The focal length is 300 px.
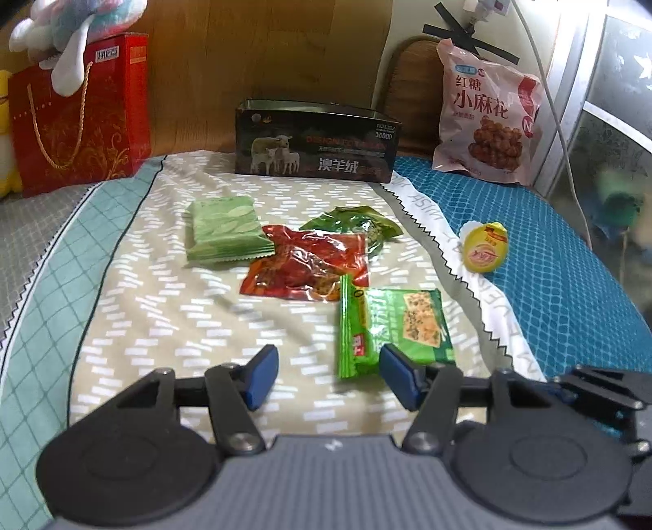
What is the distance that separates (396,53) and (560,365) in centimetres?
46.4

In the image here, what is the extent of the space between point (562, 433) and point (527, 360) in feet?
0.526

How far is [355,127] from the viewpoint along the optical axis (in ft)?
1.027

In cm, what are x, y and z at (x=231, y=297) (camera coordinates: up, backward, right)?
(-1.1, -18.7, -6.6)

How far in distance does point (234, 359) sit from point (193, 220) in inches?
4.79

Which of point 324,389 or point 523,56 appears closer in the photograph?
point 324,389

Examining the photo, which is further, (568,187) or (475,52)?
(568,187)

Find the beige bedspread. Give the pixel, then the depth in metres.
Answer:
(163, 318), 0.162 metres

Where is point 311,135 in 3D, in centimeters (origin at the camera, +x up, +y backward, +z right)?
(16.0, -31.1, -2.6)

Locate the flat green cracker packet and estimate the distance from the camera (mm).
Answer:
(393, 326), 167 mm

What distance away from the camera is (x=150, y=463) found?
45mm

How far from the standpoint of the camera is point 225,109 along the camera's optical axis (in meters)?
0.378

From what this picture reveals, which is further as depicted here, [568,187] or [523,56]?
[568,187]

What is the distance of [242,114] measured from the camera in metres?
0.282

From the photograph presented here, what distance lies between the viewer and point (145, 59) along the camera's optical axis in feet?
0.865

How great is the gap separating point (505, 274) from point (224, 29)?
45.5 cm

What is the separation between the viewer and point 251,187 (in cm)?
30.4

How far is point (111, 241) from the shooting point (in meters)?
0.202

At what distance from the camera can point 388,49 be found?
0.358 meters
